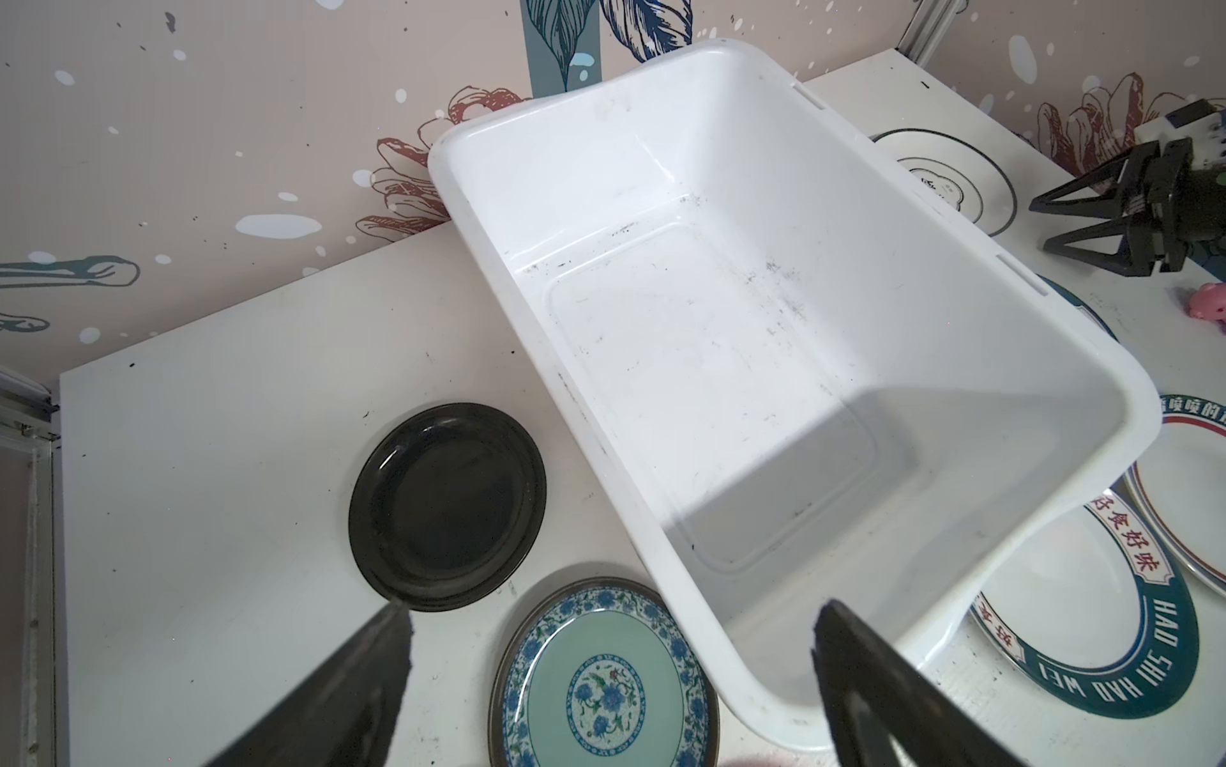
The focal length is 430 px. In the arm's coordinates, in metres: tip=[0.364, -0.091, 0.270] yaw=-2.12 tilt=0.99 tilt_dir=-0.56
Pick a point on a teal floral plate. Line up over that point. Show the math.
Teal floral plate: pixel (602, 696)
Going straight down, the gripper lands at: (600, 635)
Gap right in the picture ≈ 0.001 m
Gap up in the picture ≈ -0.034 m
Picture right, in the arm's axes = (cos(yaw), sin(yaw)) = (cos(-2.12), sin(-2.12)) = (-0.522, -0.853)
Picture up, in the arm's axes = (-sin(yaw), cos(yaw)) = (0.853, -0.522)
Move = gap right × picture right + gap up × picture up = 0.001 × (-0.522, -0.853) + (-0.034) × (0.853, -0.522) = (-0.030, 0.017) m
Goal = tip + move = (0.364, -0.091) + (-0.030, 0.017) = (0.334, -0.074) m
Length of the move = √((-0.030)² + 0.017²) = 0.034 m
Lined up to begin with (within 0.02 m)? 0.034 ≥ 0.02, so no
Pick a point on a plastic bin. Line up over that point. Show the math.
Plastic bin: pixel (840, 401)
Going straight down, the gripper lands at: (600, 635)
Gap right in the picture ≈ 0.223 m
Gap up in the picture ≈ 0.176 m
Picture right, in the arm's axes = (cos(yaw), sin(yaw)) = (cos(-2.12), sin(-2.12)) = (-0.522, -0.853)
Picture up, in the arm's axes = (-sin(yaw), cos(yaw)) = (0.853, -0.522)
Move = gap right × picture right + gap up × picture up = 0.223 × (-0.522, -0.853) + 0.176 × (0.853, -0.522) = (0.034, -0.282) m
Goal = tip + move = (0.364, -0.091) + (0.034, -0.282) = (0.398, -0.373) m
Length of the move = √(0.034² + (-0.282)²) = 0.284 m
Lined up to begin with (within 0.02 m)? 0.284 ≥ 0.02, so no
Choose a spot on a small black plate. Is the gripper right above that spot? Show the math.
Small black plate: pixel (449, 493)
Going straight down, the gripper lands at: (600, 635)
Gap right in the picture ≈ -0.123 m
Gap up in the picture ≈ 0.094 m
Picture right, in the arm's axes = (cos(yaw), sin(yaw)) = (cos(-2.12), sin(-2.12)) = (-0.522, -0.853)
Picture up, in the arm's axes = (-sin(yaw), cos(yaw)) = (0.853, -0.522)
Move = gap right × picture right + gap up × picture up = -0.123 × (-0.522, -0.853) + 0.094 × (0.853, -0.522) = (0.144, 0.056) m
Goal = tip + move = (0.364, -0.091) + (0.144, 0.056) = (0.508, -0.035) m
Length of the move = √(0.144² + 0.056²) = 0.155 m
Lined up (within 0.02 m)? 0.155 ≥ 0.02, so no
